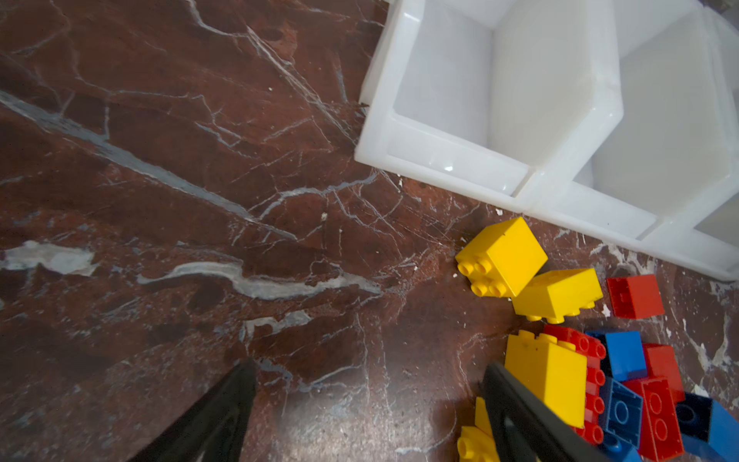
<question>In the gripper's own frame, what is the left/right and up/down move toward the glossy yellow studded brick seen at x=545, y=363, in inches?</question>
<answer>4.3 in right, 2.0 in down</answer>
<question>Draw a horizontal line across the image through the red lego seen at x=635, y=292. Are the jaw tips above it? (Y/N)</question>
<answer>N</answer>
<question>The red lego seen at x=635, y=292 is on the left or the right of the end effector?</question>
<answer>right</answer>
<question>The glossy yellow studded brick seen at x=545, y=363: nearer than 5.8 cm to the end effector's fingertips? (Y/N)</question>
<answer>N</answer>
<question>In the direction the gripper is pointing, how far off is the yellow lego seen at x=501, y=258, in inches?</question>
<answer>2.8 in</answer>
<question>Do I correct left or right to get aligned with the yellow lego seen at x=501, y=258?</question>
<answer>right</answer>
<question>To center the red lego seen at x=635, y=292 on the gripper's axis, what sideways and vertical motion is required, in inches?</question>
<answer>8.8 in right, 2.1 in down</answer>
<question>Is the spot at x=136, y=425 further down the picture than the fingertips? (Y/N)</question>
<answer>Y</answer>
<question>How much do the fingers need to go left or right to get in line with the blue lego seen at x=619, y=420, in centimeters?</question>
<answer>17.9 cm right</answer>
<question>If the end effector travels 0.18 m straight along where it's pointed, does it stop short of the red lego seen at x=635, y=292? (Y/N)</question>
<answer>N</answer>
